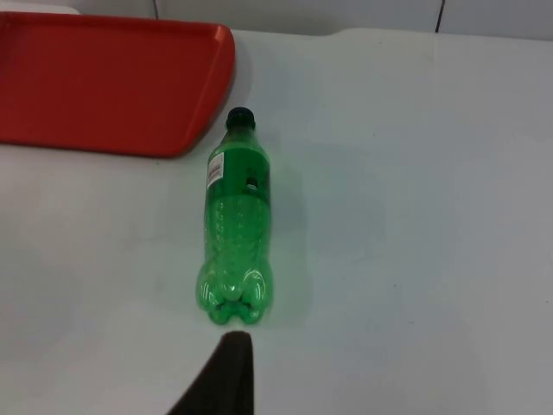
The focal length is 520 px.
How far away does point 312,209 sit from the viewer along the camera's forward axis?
0.52m

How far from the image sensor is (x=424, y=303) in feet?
1.48

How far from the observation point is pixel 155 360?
1.382ft

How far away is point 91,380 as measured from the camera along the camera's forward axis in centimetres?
41.1

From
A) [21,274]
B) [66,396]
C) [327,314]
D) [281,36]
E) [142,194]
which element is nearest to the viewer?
[66,396]

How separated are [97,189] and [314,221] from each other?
0.22 m

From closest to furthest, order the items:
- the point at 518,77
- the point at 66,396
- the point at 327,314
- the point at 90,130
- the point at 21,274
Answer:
the point at 66,396 < the point at 327,314 < the point at 21,274 < the point at 90,130 < the point at 518,77

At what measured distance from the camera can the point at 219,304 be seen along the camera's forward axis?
1.364ft

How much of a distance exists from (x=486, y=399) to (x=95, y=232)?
14.49 inches

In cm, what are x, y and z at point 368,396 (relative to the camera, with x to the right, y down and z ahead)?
(7.0, 13.1, 40.0)

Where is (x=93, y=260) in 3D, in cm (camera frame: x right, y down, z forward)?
(-16.6, 3.5, 48.4)

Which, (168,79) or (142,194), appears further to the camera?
(168,79)

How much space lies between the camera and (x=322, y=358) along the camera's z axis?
0.42 metres

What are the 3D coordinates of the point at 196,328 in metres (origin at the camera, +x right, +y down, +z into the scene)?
(-0.066, 0.088, 0.439)

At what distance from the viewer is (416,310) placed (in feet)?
1.46

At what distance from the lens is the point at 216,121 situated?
60.8 centimetres

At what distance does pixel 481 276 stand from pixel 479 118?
222 mm

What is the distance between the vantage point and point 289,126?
0.60 meters

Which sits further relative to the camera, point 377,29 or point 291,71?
point 377,29

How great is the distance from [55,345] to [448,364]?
31.4 cm

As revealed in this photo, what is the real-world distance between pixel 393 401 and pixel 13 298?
328mm

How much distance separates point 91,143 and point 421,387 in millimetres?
415

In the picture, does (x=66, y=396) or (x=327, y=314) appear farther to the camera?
(x=327, y=314)
